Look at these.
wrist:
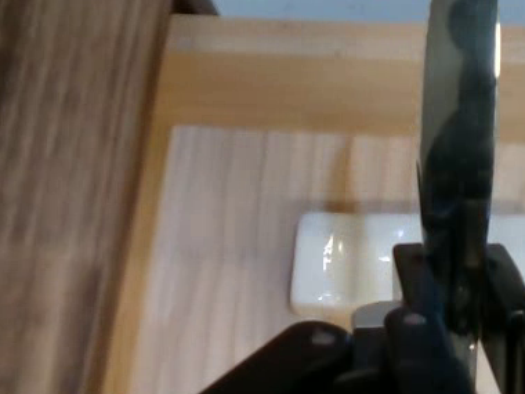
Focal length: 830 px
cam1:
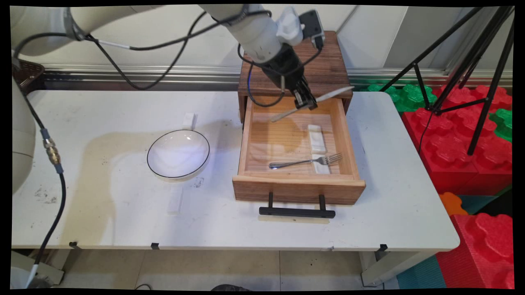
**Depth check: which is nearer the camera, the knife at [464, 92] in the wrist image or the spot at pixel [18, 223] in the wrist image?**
the knife at [464, 92] in the wrist image

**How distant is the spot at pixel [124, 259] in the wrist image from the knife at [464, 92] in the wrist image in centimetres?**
around 16.3 cm

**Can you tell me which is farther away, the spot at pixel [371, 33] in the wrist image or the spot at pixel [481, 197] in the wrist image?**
the spot at pixel [371, 33] in the wrist image

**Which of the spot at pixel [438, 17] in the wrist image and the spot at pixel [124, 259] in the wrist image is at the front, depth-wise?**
the spot at pixel [438, 17] in the wrist image

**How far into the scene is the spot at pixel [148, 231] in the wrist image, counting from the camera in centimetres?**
around 39.4 cm

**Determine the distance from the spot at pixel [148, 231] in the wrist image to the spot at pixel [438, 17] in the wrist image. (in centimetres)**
around 25.9 cm

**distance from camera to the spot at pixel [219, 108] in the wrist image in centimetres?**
around 37.5 cm

